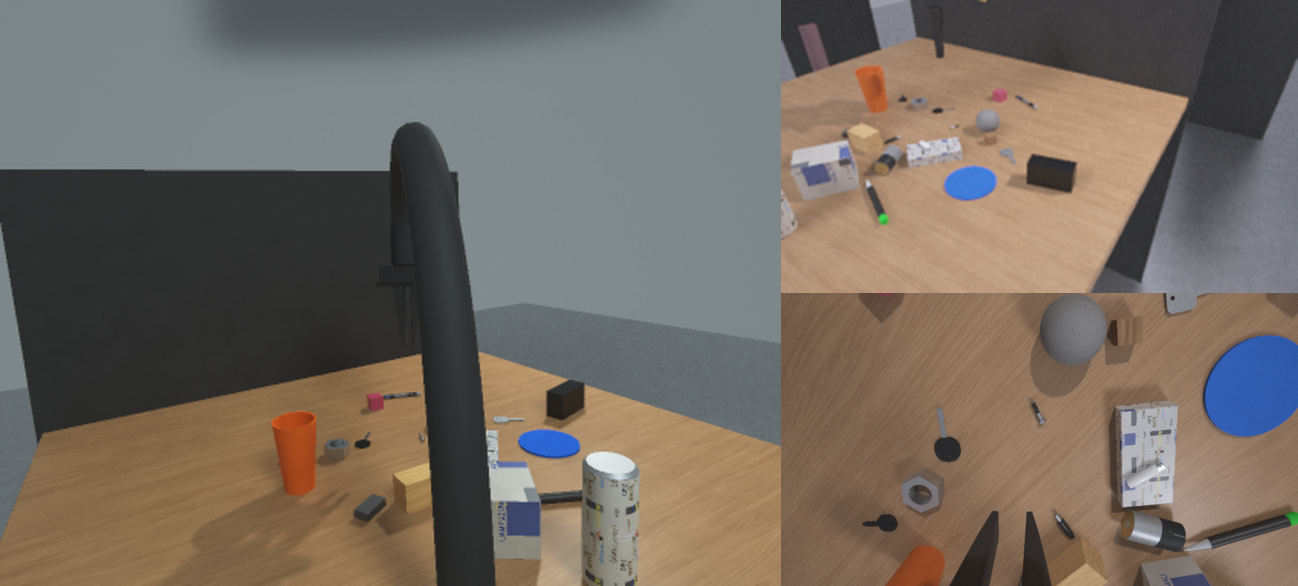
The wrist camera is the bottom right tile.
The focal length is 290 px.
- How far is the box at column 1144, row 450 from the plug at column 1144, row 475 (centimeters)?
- They're about 2.5 centimeters apart.
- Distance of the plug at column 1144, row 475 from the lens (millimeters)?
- Maybe 291 millimeters.
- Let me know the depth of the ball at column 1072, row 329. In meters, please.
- Roughly 0.222 meters.
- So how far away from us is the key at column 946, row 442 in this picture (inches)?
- It's roughly 12.2 inches from the lens.
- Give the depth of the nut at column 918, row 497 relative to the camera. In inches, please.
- Depth: 12.9 inches.
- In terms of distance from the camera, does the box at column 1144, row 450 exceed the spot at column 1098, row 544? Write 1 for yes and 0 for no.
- 0
